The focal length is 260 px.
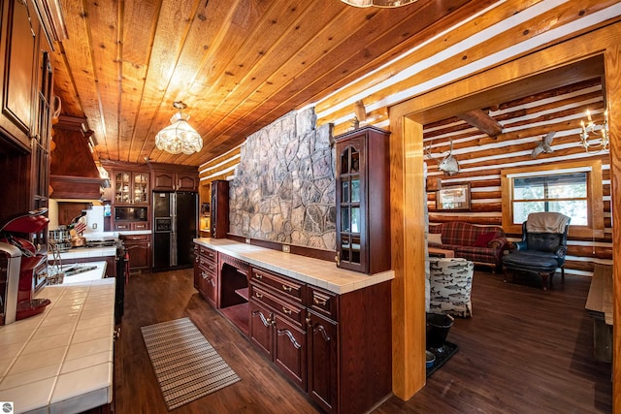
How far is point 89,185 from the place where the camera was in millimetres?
3041

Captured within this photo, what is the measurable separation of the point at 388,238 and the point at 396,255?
0.48 ft

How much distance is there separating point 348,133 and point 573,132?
5.99 m

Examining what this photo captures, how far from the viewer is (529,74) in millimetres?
1422

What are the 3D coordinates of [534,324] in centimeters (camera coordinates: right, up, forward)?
(275, -144, 319)

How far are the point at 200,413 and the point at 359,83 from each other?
2965 millimetres

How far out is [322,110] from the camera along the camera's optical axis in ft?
9.20

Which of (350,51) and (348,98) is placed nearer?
(350,51)

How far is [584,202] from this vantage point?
5.23m

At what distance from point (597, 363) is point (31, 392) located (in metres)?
3.89

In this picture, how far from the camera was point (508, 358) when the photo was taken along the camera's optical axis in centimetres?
251

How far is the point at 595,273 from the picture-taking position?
12.4 ft

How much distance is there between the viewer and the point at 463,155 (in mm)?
6832

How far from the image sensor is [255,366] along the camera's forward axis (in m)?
2.46

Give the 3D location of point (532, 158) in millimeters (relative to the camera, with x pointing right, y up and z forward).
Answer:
(4894, 1071, 5723)

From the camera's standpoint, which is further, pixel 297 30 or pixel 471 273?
pixel 471 273

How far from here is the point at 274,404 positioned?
1956mm

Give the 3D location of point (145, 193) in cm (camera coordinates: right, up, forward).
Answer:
(-409, 34, 641)

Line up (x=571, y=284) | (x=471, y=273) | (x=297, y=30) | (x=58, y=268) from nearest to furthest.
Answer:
(x=297, y=30)
(x=58, y=268)
(x=471, y=273)
(x=571, y=284)

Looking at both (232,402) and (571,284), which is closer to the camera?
(232,402)

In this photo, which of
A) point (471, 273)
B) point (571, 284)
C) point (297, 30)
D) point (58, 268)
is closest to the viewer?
point (297, 30)

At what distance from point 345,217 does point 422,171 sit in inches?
29.8

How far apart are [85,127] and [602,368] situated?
627 cm
